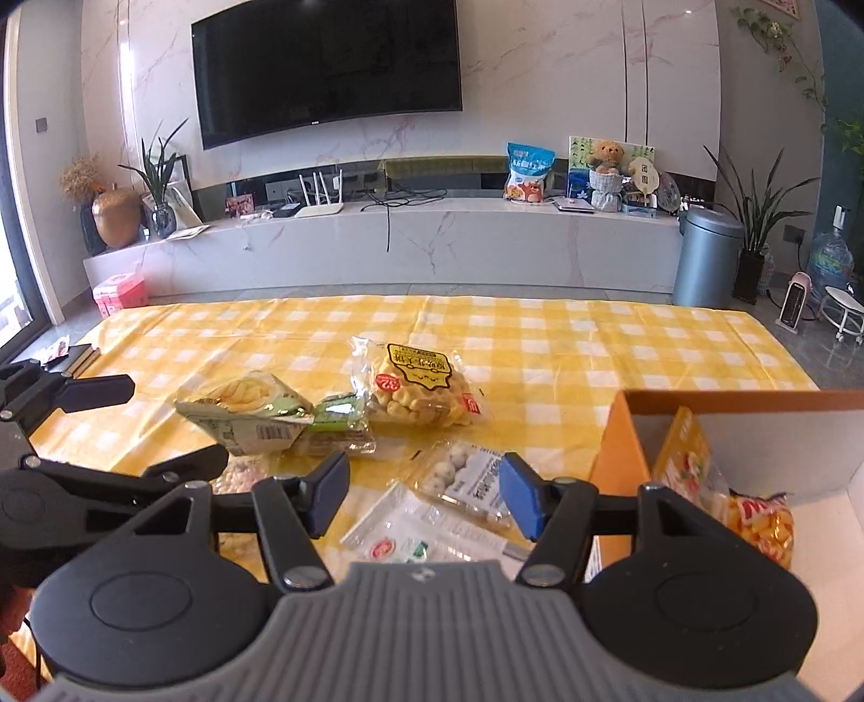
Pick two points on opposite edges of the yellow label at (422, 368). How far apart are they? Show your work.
Real size ~ 5.3 cm
Opposite edges: (391, 362), (451, 375)
Size in pixels = sqrt((451 - 391)**2 + (375 - 362)**2) = 61 px
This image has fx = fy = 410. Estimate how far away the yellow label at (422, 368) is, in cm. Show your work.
Depth = focal length * real size / size in pixels = 410 * 5.3 / 61 = 35.6 cm
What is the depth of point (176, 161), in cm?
160.6
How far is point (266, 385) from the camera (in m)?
0.28
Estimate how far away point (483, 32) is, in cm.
119.4
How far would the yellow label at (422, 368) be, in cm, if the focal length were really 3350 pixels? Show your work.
Depth = focal length * real size / size in pixels = 3350 * 5.3 / 61 = 291.1 cm
